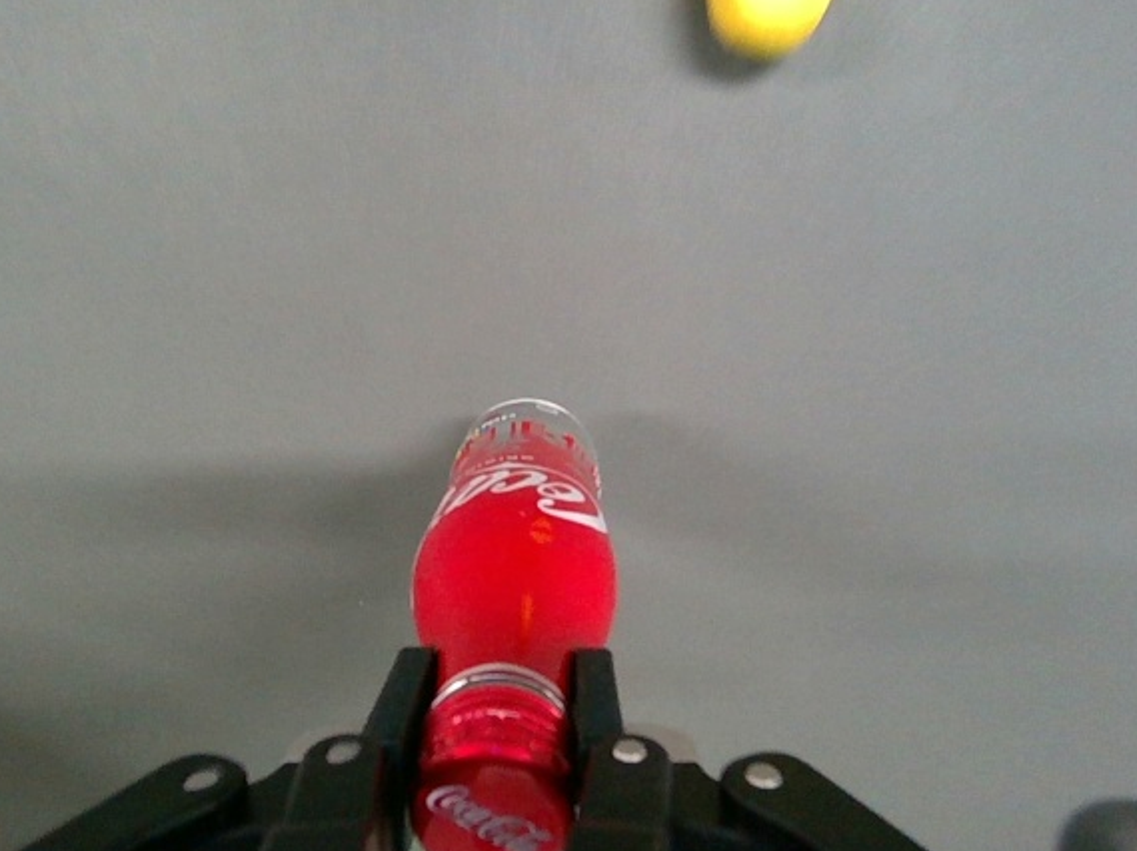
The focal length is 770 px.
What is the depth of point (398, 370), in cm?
36.0
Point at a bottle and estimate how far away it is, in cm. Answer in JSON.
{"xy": [514, 568], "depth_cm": 16.8}
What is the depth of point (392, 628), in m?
0.396
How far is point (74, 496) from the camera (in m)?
0.371
